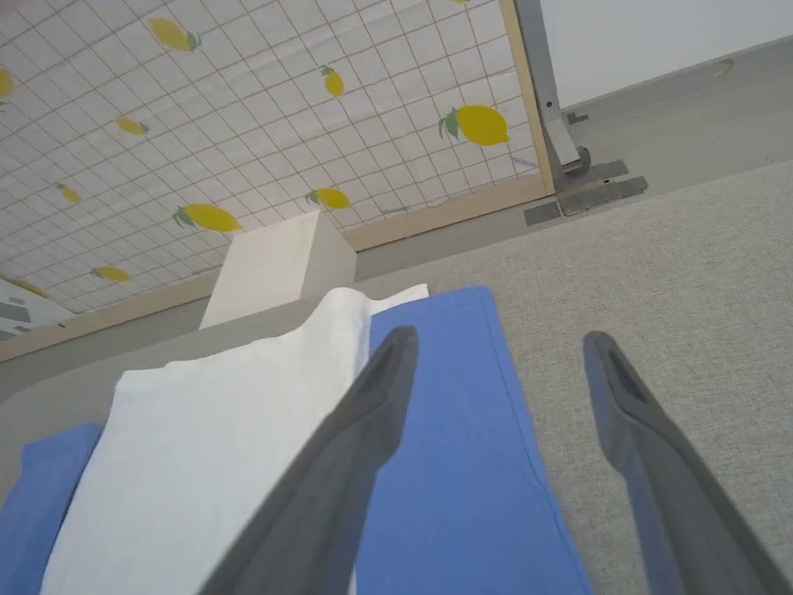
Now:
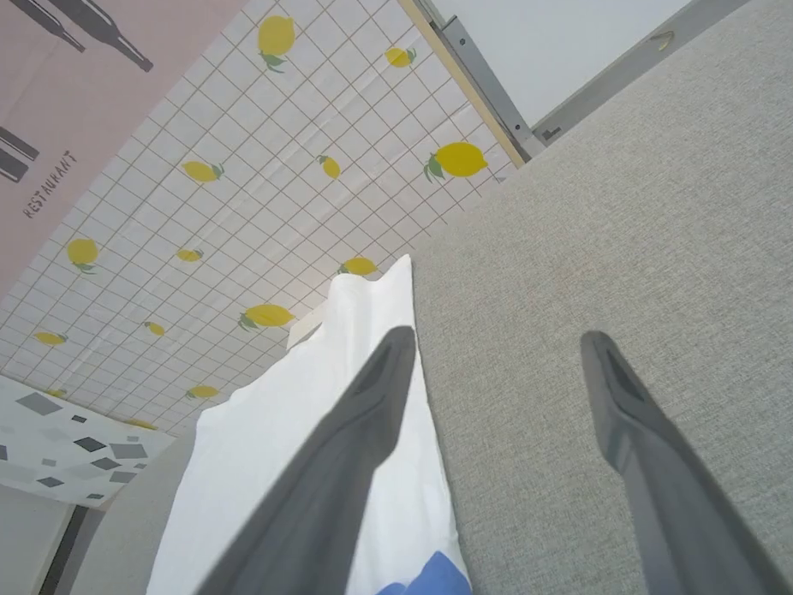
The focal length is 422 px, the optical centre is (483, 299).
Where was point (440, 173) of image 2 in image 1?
[455, 132]
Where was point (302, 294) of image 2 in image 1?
[257, 207]
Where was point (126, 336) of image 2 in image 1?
[30, 192]
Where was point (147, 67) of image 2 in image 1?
out of view
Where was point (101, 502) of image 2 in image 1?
out of view
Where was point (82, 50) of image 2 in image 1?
out of view
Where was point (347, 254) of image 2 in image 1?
[322, 182]
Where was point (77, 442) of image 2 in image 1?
out of view
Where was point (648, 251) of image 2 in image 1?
[744, 464]
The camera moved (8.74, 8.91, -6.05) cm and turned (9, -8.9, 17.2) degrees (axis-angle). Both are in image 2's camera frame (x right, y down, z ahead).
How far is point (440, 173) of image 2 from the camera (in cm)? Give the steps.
Match in image 1: (455, 132)
Lens distortion: small
Without the rotation = (455, 132) rotated by (-9, 8.9, -17.2) degrees = (483, 210)
Shift in x = 483 - 440 = 43 px
Pixels from centre = 483 - 483 = 0 px
Depth = (focal length * move right - pixels from centre * move ahead) / shift = (422 * 8.74 - 0 * (-6.05)) / 43 = (3688.28 - 0) / 43 = 3688.28 / 43 = 85.8 cm
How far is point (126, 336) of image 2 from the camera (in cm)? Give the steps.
Match in image 1: (30, 192)
Lens distortion: too large to triangulate
Depth ~ 97.1 cm
